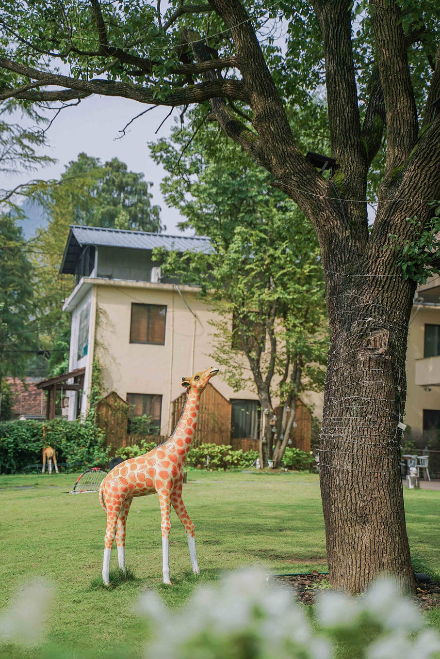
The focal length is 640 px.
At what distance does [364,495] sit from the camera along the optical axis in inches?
228

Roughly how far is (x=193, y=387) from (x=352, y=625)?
611 centimetres

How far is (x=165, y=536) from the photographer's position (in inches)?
245

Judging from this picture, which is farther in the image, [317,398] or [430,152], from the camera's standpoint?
[317,398]

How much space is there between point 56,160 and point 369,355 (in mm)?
20795

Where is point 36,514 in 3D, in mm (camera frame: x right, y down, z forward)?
(-3244, 3265, 11281)

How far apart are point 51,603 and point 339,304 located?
18.6ft

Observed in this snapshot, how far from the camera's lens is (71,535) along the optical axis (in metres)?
9.08

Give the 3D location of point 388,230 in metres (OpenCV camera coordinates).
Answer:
(1.67, -0.98, 6.34)

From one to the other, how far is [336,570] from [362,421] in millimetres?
1365

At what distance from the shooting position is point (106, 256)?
87.6ft

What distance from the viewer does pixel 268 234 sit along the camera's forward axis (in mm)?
23625

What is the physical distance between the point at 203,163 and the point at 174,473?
1900 centimetres

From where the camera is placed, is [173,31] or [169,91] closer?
[169,91]

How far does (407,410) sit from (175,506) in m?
20.1

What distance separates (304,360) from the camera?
23.2 m

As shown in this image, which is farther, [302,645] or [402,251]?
[402,251]

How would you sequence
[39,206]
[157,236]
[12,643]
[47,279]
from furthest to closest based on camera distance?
[47,279], [157,236], [39,206], [12,643]

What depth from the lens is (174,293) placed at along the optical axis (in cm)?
2544

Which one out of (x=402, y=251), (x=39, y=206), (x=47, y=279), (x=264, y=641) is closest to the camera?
(x=264, y=641)

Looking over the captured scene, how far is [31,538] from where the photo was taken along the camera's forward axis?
29.0 feet

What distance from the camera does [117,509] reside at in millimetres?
6430

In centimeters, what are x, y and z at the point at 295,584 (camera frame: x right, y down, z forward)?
(71, 238, 596)
